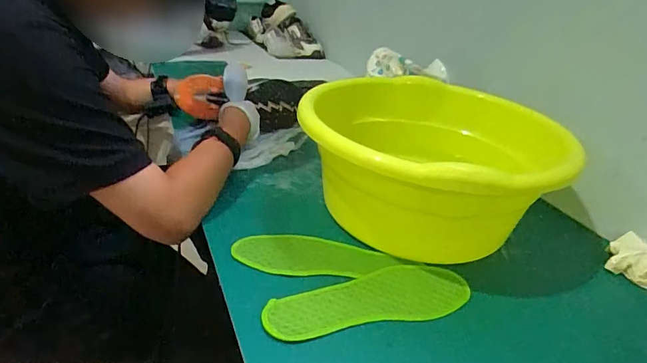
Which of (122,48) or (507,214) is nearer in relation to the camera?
(507,214)

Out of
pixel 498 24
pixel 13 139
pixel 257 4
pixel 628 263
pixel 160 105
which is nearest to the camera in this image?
pixel 13 139

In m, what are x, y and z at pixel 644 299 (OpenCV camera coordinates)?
(0.428, 0.158, 0.561)

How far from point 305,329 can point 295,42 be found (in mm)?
1166

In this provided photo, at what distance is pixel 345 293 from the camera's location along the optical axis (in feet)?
1.665

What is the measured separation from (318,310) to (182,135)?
0.495 m

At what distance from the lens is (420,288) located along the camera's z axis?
519mm

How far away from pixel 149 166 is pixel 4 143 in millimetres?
155

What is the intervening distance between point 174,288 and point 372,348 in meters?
0.387

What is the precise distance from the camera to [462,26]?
3.363 feet

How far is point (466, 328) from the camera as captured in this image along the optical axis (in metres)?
0.486

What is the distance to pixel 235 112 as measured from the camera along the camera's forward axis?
0.760 metres

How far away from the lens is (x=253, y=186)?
710 millimetres

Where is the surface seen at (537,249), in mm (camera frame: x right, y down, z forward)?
(327, 104, 643)

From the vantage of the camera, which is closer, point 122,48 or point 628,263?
point 628,263

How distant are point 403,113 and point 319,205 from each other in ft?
0.753

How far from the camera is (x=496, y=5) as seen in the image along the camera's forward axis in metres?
1.030

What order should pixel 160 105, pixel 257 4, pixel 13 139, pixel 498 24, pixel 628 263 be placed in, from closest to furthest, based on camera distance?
pixel 13 139 → pixel 628 263 → pixel 160 105 → pixel 498 24 → pixel 257 4

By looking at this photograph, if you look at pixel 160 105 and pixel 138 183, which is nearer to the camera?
pixel 138 183

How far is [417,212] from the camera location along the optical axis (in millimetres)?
513

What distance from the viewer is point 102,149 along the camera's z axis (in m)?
0.510

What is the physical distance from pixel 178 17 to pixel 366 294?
0.723 metres

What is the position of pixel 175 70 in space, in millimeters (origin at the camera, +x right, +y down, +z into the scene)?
(-455, -343, 1292)
